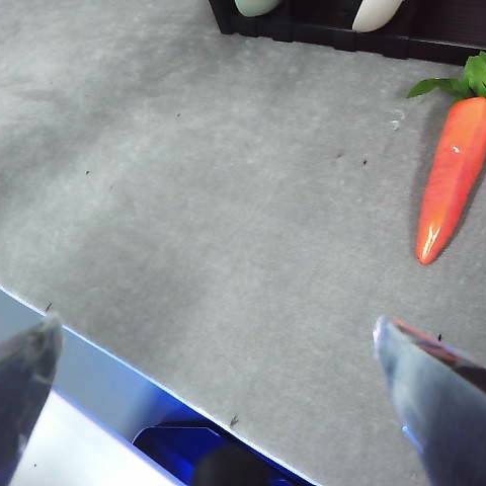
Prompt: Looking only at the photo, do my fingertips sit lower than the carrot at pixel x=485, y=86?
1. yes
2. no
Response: 1

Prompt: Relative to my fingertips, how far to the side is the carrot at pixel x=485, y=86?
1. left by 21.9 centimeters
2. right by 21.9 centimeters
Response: 2

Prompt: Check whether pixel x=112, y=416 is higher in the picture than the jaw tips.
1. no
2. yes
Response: 1

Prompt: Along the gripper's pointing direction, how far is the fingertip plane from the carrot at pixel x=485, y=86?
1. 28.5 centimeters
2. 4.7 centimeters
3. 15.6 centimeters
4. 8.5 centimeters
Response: 1

